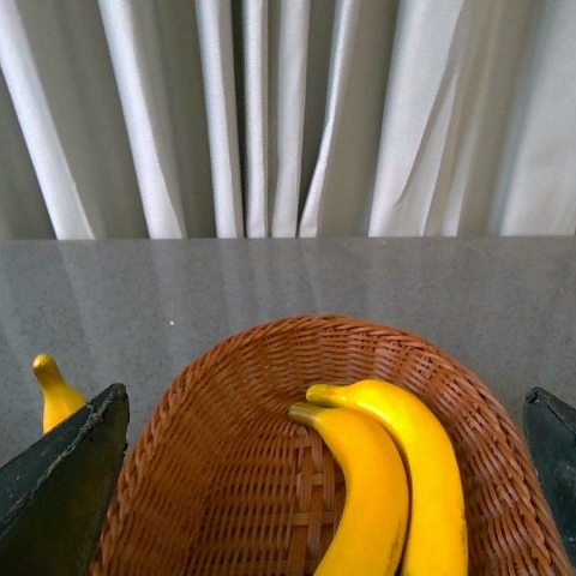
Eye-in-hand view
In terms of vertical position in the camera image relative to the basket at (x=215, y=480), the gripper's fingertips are further up.
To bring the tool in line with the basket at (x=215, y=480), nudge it left.
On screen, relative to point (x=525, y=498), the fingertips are higher.
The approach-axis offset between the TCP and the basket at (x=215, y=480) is 0.15 m.
